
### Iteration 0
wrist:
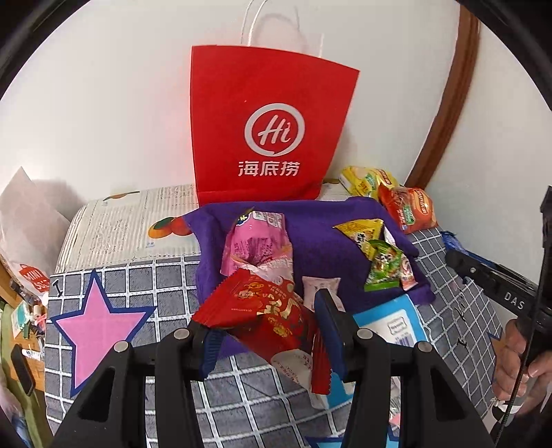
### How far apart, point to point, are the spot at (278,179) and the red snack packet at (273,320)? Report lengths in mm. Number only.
278

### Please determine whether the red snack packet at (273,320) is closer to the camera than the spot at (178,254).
Yes.

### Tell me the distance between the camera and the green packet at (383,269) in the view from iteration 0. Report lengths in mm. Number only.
279

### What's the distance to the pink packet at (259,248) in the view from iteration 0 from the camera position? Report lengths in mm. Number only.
257


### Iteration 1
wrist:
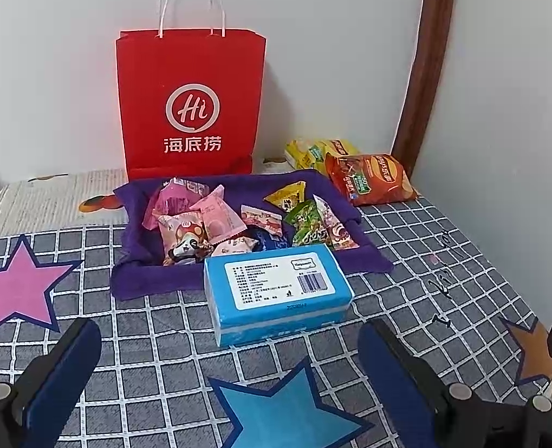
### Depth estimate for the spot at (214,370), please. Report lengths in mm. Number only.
321

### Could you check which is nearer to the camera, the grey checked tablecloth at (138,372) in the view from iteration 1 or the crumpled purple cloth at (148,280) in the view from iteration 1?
grey checked tablecloth

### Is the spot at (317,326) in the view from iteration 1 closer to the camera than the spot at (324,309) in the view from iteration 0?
No.

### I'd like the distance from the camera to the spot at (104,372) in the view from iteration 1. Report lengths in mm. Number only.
287

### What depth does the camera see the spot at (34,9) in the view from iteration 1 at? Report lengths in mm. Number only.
358

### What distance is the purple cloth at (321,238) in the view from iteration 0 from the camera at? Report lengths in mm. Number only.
350

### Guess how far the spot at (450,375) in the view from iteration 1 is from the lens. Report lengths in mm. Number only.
346

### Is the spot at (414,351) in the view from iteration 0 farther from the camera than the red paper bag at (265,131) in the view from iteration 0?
No.

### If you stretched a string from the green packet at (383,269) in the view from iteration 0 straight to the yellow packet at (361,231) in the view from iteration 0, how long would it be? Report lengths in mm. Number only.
77

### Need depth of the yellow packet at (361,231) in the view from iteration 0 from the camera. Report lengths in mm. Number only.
327

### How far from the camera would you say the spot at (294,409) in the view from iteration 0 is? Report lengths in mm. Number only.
178

